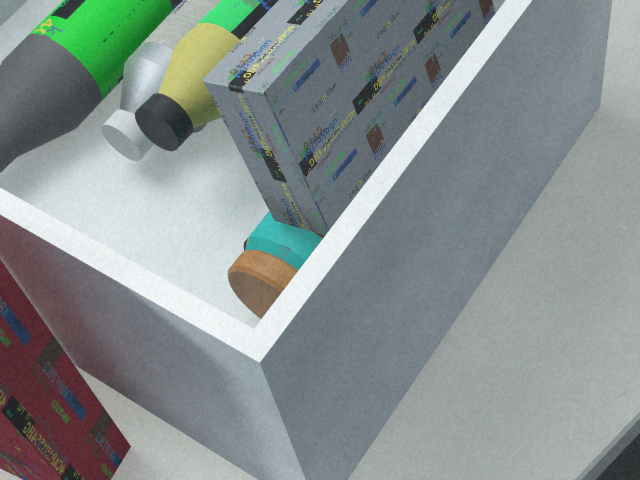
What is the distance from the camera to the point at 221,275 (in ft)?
2.08

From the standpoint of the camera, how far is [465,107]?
47.6 cm

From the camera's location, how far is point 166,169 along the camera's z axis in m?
0.68

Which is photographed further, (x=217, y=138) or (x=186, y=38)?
(x=217, y=138)

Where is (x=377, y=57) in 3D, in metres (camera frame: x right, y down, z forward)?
(0.028, -0.089, 0.538)

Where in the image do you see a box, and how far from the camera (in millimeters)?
[335, 93], 520 millimeters

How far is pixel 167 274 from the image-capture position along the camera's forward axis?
0.64 m

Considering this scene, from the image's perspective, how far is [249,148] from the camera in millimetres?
526

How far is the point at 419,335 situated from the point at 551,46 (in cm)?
15.7

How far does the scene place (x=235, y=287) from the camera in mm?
590

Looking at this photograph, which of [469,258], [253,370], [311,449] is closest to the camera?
[253,370]

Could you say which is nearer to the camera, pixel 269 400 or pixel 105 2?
pixel 269 400

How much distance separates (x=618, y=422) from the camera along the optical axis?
557 millimetres

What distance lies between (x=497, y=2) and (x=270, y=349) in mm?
308

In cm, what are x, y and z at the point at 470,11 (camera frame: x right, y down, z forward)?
(8.0, -12.2, 59.1)

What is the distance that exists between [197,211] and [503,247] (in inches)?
7.14

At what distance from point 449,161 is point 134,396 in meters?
0.22

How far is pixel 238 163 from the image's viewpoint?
676mm
